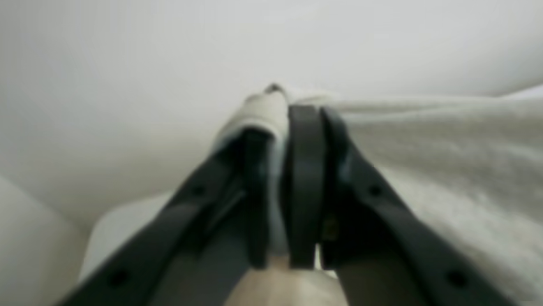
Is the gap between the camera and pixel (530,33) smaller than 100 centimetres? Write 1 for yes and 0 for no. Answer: 1
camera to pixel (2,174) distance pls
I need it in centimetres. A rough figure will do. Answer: 72 centimetres
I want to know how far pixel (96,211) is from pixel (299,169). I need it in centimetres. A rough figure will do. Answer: 83 centimetres
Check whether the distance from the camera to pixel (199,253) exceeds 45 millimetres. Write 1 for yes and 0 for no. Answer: 1
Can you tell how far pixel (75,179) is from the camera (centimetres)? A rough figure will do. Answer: 75 centimetres
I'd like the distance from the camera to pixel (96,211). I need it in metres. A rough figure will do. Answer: 0.82 metres
